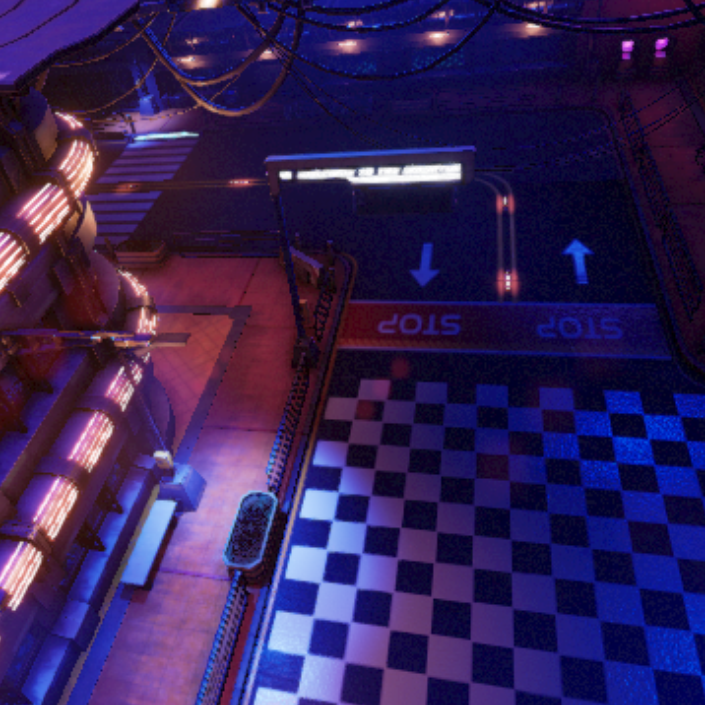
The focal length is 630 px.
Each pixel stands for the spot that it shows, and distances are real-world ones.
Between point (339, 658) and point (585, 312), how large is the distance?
14.3 metres

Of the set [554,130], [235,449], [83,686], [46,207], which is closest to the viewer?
[46,207]

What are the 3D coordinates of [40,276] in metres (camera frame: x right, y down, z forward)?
(-6.57, -1.57, 12.62)

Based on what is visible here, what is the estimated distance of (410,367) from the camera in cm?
2117

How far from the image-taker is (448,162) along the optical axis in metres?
16.1

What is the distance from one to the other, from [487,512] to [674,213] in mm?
13827

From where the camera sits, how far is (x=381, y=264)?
2574cm

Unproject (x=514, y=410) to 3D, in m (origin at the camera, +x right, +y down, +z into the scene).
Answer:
(4.72, 1.79, 19.41)

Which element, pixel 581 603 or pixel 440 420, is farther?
pixel 440 420

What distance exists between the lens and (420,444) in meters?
18.7

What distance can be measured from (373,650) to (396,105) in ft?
96.6

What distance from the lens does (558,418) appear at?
19061 mm

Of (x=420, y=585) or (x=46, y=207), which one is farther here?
(x=420, y=585)

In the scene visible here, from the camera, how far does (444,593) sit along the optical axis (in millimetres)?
15220

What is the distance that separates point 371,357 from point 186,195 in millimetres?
16061

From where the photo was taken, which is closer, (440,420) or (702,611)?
(702,611)

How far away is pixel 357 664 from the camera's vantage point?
14061mm

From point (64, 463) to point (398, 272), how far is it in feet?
51.8

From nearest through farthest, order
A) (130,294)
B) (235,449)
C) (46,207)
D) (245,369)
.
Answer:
(46,207)
(130,294)
(235,449)
(245,369)

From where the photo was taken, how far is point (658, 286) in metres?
23.1

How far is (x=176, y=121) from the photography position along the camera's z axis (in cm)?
3927

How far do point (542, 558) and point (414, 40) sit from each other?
100 feet

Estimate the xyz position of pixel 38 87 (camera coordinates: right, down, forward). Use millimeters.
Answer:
(-9410, -7853, 18169)
